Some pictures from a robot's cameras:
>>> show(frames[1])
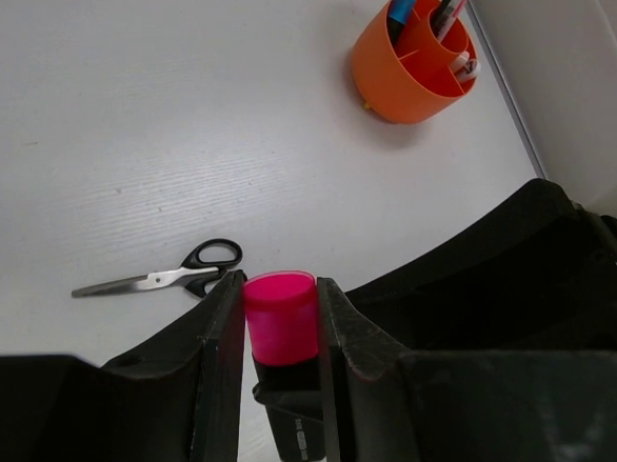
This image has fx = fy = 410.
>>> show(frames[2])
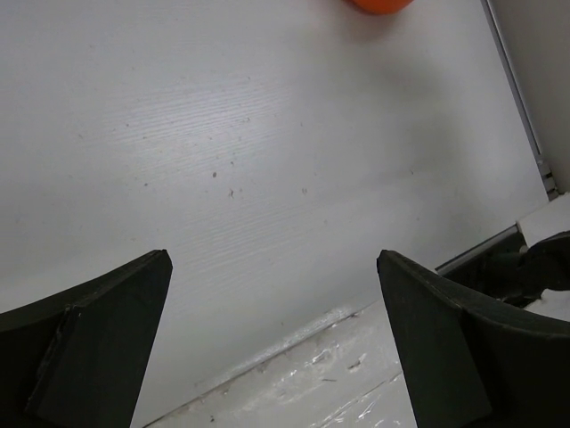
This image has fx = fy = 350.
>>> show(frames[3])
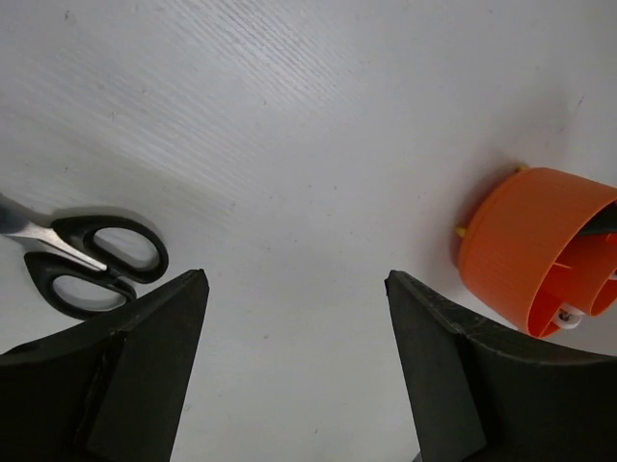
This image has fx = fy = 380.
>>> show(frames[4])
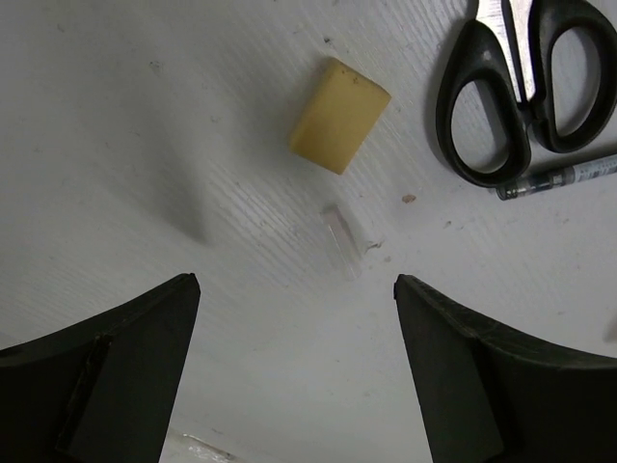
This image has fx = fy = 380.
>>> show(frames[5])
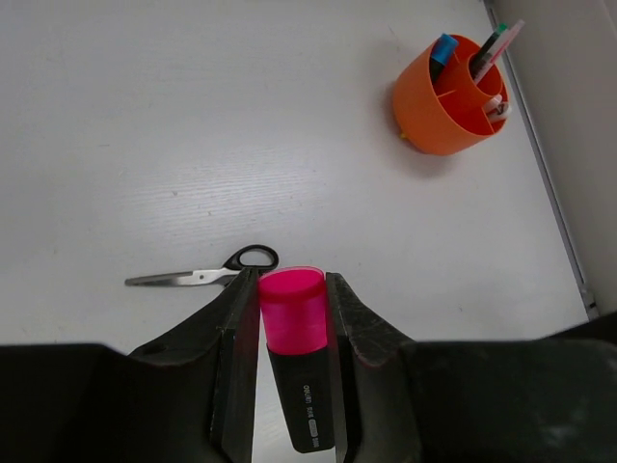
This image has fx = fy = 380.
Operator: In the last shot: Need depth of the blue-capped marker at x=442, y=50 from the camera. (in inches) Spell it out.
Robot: Nineteen inches
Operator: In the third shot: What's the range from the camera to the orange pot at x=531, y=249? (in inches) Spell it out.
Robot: Twelve inches
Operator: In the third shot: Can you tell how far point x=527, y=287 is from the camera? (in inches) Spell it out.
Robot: Twelve inches
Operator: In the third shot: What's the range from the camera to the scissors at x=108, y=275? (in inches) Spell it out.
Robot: Eight inches
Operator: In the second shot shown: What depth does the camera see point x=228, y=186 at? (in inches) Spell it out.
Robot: Fifteen inches
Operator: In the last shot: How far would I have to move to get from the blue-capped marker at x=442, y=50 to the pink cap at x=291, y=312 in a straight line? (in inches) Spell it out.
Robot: Nineteen inches
